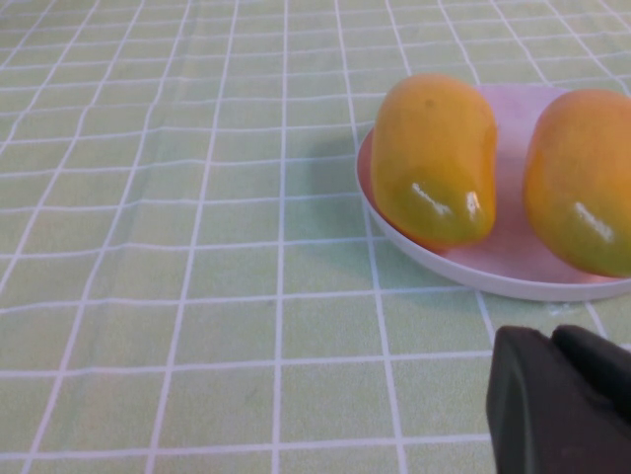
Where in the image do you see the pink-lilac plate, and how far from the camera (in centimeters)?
[493,277], 26.4 centimeters

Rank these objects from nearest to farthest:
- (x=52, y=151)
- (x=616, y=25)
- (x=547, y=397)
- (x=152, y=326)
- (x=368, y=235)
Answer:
(x=547, y=397) < (x=152, y=326) < (x=368, y=235) < (x=52, y=151) < (x=616, y=25)

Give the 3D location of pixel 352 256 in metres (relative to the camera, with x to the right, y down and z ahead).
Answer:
(0.021, 0.006, 0.310)

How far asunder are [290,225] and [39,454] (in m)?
0.164

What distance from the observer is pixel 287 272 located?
304 mm

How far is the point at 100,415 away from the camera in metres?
0.248

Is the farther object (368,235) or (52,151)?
(52,151)

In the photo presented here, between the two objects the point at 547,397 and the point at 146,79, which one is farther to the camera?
the point at 146,79

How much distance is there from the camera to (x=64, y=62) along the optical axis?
0.502 m

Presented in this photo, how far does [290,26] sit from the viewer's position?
1.773 feet

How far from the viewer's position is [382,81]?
1.485 feet

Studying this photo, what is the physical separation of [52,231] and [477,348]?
0.237 meters

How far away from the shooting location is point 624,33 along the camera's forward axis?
0.492 metres

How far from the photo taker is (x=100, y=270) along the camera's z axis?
1.026 feet

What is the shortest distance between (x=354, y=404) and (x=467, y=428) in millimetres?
45

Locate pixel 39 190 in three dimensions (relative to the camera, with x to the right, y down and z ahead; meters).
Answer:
(-0.167, -0.034, 0.368)

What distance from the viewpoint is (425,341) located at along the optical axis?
266mm

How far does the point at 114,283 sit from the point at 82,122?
174 mm
